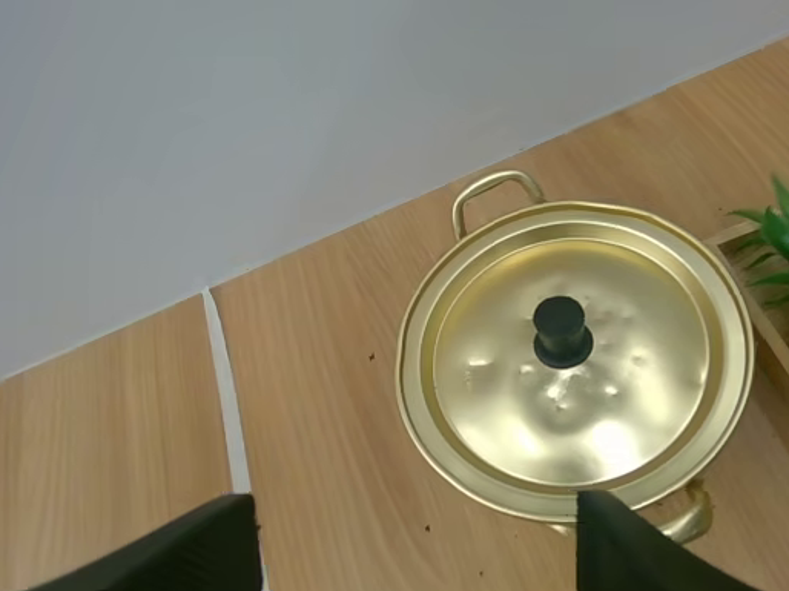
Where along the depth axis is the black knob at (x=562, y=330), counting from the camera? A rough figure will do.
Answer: 26 cm.
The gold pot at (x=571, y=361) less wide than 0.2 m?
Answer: Yes.
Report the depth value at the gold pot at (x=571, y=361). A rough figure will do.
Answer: 28 cm.
